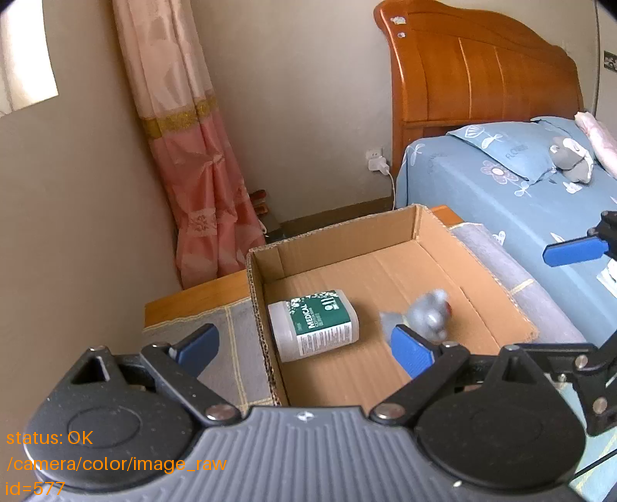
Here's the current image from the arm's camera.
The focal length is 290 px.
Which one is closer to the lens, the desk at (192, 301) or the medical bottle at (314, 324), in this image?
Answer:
the medical bottle
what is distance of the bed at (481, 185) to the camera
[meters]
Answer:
roughly 0.740 m
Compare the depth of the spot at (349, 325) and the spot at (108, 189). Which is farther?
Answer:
the spot at (108, 189)
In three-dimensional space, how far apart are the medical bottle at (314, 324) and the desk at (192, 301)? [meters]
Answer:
roughly 0.212 m
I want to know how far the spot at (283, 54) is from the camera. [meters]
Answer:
roughly 0.863 m
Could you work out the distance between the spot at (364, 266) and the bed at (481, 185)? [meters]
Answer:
roughly 0.624 m
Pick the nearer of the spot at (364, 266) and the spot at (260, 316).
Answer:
the spot at (260, 316)
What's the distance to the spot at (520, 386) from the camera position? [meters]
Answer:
roughly 0.057 m
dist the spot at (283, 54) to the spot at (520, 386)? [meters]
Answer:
roughly 1.137 m
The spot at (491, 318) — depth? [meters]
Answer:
roughly 0.271 m
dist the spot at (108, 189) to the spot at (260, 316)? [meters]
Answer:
roughly 0.420 m
